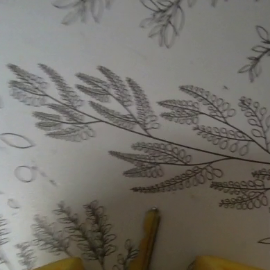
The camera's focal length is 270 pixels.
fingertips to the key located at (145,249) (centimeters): 0.2 right, 0.8 up, 0.1 forward
